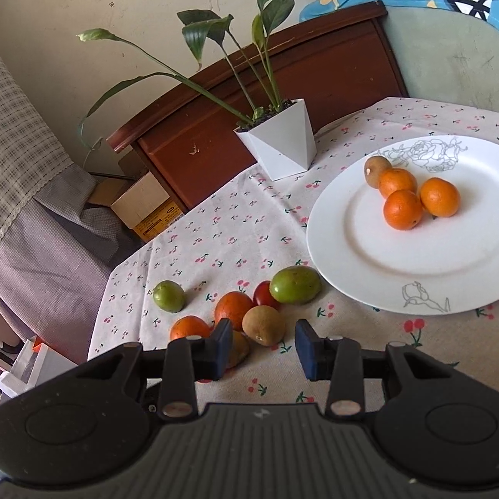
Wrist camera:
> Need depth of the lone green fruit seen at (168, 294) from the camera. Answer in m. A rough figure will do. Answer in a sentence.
Relative to the camera, the lone green fruit seen at (168, 294) sits at a depth of 0.25 m.
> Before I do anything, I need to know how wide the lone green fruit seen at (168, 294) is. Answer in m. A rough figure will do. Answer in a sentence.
The estimated width of the lone green fruit seen at (168, 294) is 0.03 m.
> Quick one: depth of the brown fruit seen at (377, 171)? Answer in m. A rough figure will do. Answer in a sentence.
The distance from the camera to the brown fruit seen at (377, 171) is 0.22 m.
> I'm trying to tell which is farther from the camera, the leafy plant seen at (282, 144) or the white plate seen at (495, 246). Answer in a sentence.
Of the leafy plant seen at (282, 144) and the white plate seen at (495, 246), the one sitting further away is the leafy plant.
